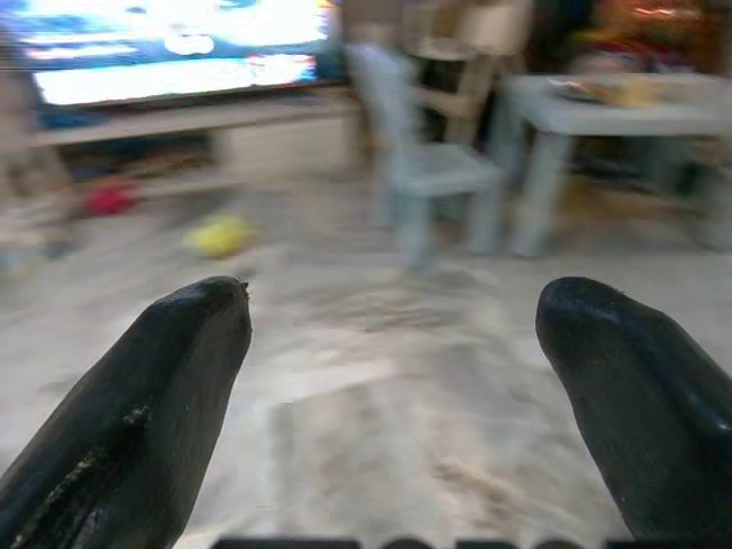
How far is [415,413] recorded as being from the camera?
3.369 feet

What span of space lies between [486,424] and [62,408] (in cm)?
102.5

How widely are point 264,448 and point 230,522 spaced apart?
0.492 ft

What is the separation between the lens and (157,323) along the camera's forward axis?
74 millimetres

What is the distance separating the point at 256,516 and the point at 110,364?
3.040ft

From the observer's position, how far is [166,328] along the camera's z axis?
72 mm

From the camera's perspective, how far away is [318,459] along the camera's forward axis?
37.40 inches

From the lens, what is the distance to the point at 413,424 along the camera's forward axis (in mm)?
1006

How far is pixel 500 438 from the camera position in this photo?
38.37 inches

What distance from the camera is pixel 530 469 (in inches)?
36.30

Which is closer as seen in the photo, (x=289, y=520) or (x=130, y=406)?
(x=130, y=406)

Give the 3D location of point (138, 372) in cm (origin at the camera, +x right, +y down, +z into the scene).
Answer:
(-3.2, 1.4, 6.4)

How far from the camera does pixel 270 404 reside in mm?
1058

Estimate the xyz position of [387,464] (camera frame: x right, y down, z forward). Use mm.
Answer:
(35, 384, 935)

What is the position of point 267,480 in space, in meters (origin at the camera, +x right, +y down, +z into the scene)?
(-0.201, 0.408, 0.917)

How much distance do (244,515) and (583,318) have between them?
3.081 feet

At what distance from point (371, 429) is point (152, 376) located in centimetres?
98.8

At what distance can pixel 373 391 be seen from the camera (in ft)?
3.54

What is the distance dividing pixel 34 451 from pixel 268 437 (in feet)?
3.29
